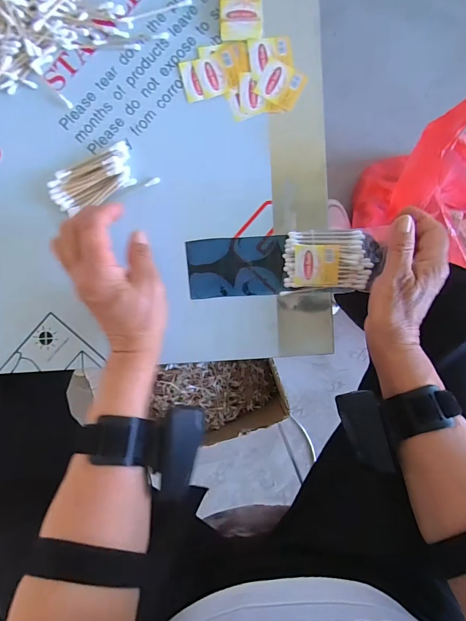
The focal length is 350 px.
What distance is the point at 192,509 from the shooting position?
38.5 cm

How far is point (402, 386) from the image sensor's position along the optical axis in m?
0.30

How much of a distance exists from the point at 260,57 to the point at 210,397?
57.5 centimetres

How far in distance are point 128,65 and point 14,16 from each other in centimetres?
9.9

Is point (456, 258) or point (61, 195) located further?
point (456, 258)

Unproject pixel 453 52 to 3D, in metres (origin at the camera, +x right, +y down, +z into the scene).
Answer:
(0.627, -0.732, 1.001)

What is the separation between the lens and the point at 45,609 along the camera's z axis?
0.21 meters

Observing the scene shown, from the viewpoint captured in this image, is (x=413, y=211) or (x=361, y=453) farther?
(x=413, y=211)

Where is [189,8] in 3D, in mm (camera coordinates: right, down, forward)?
(-43, -299, 350)

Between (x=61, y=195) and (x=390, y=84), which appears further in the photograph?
(x=390, y=84)

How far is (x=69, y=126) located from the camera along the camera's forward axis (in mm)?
352

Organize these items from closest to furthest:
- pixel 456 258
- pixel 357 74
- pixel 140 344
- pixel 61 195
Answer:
pixel 140 344
pixel 61 195
pixel 456 258
pixel 357 74

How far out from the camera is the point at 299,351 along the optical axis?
37.0 cm

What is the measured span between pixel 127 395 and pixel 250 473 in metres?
0.64

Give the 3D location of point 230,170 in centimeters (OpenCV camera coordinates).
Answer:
(-0.3, -14.3, 36.1)

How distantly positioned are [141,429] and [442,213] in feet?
1.89

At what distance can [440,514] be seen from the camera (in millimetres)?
275

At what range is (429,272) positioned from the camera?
305 mm

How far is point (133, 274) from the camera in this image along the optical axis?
0.29 meters

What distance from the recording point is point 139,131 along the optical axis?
35.4 cm

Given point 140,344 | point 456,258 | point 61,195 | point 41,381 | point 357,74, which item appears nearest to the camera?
point 140,344

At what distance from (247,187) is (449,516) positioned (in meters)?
0.33

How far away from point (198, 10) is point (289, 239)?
0.798ft
